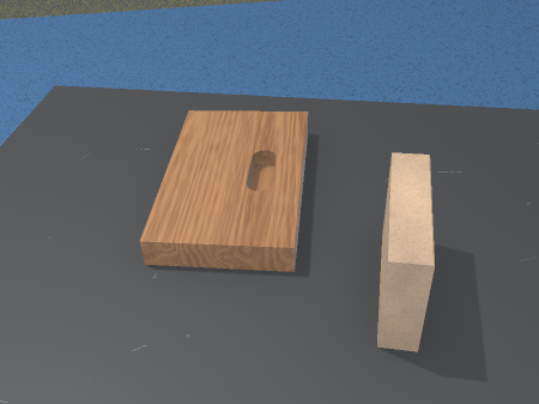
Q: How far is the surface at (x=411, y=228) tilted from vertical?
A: ~90 degrees
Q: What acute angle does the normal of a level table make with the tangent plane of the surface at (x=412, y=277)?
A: ~0 degrees
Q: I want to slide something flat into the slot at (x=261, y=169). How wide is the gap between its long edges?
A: ~2.0 cm
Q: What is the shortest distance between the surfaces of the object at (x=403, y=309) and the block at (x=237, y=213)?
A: ~5.9 cm
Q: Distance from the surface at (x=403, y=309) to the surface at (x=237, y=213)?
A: ~14.9 cm
